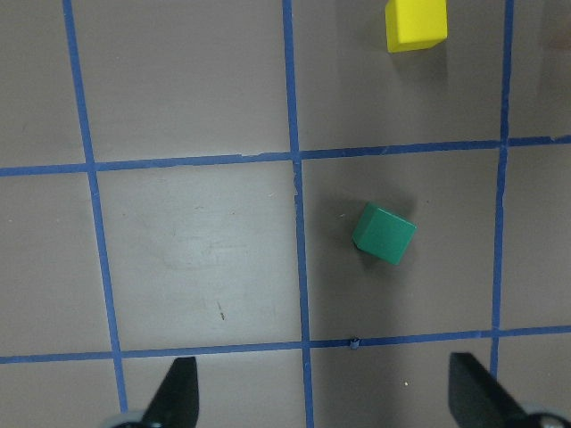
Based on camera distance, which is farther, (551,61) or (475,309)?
(475,309)

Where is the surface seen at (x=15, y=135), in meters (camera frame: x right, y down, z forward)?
(-0.313, -0.092, 0.473)

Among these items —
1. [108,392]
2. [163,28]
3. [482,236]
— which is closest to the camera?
[163,28]

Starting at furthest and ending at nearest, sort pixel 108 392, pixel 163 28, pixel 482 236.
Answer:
pixel 108 392 → pixel 482 236 → pixel 163 28

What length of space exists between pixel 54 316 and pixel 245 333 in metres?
0.239

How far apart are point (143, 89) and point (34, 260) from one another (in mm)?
247

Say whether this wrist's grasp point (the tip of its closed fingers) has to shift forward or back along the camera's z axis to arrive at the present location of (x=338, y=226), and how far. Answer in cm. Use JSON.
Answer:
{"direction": "forward", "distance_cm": 33.6}

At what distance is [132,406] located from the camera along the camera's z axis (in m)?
0.539

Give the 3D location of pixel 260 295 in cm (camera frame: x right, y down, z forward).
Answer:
(-3.4, 9.9, 51.2)

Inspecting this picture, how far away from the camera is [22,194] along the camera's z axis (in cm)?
48.6

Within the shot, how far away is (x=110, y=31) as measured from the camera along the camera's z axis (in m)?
0.453

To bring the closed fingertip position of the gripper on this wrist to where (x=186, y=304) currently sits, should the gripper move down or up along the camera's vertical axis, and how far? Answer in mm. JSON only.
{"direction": "down", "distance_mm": 53}

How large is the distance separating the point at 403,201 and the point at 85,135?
1.239ft

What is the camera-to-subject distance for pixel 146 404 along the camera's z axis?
538 millimetres

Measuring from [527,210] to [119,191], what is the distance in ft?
1.596

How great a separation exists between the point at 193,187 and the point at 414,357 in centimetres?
34.9

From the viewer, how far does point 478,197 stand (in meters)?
0.491

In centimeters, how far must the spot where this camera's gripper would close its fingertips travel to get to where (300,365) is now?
39.3

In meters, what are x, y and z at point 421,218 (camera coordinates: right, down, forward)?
(0.160, 0.003, 0.495)

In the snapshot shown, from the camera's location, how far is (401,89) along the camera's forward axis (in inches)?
18.41

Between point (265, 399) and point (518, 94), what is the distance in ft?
1.579

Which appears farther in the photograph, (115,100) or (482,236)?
(482,236)

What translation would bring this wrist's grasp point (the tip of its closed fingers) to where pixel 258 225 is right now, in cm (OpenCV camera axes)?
(-4.8, -4.6, 33.5)

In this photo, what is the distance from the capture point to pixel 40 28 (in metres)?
0.452

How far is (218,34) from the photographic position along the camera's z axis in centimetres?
45.5

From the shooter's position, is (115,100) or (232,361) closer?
(115,100)

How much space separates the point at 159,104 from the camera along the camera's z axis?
18.45 inches
